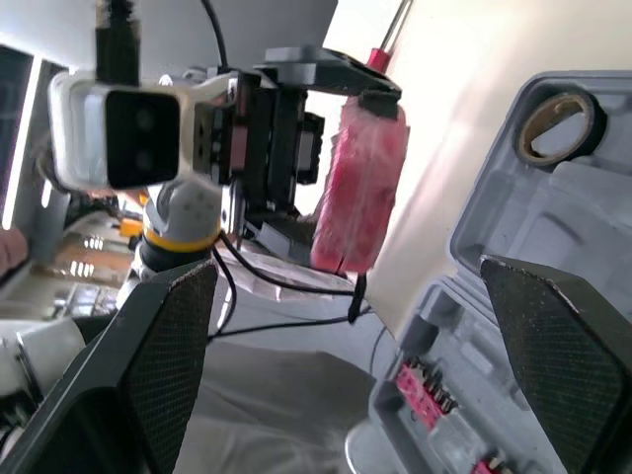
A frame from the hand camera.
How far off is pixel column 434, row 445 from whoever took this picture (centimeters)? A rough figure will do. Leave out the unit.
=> 22
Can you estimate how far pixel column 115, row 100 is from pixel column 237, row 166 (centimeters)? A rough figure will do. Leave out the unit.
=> 6
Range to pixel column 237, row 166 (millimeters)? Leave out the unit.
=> 184
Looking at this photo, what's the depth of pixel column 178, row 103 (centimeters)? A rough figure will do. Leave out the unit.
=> 16
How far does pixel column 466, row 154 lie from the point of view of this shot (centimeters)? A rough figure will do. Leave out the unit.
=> 28
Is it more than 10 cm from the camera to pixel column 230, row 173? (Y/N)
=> Y
